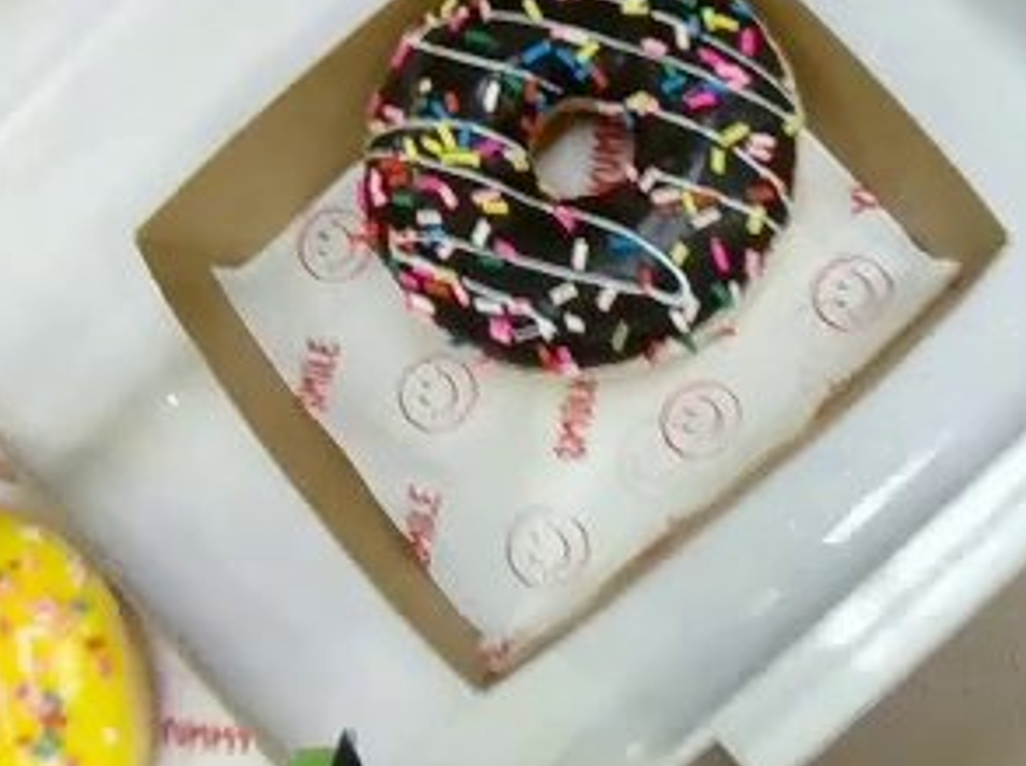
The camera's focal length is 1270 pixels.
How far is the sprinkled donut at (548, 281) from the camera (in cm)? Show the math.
Physical size: about 9.0 cm
Edge pixels: (365, 157), (796, 157)
Size in the image = 796 - 365 = 431 px
Distance from the camera = focal length * physical size / size in the image = 1270 * 9.0 / 431 = 26.5 cm
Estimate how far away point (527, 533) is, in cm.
27.1
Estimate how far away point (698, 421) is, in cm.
27.2
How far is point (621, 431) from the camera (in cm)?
27.4
